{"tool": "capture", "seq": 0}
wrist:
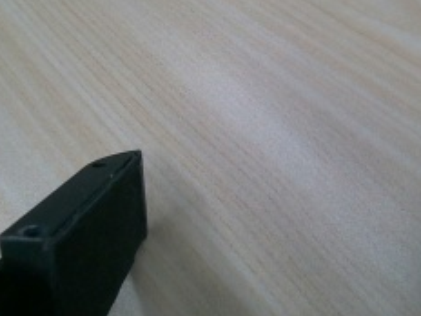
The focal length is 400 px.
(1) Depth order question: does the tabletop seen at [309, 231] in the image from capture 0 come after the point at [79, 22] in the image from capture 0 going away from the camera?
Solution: No
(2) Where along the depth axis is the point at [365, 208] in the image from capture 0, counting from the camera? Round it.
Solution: 0.10 m
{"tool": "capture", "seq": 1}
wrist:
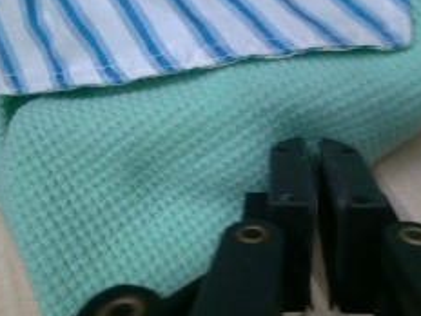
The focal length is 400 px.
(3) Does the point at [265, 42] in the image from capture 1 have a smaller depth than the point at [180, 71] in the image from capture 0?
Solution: Yes
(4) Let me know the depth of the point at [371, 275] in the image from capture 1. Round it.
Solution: 0.07 m
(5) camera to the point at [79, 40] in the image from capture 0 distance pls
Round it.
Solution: 0.14 m
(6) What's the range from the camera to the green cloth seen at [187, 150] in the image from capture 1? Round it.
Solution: 0.09 m
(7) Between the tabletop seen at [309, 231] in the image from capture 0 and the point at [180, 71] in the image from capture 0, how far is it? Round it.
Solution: 0.06 m
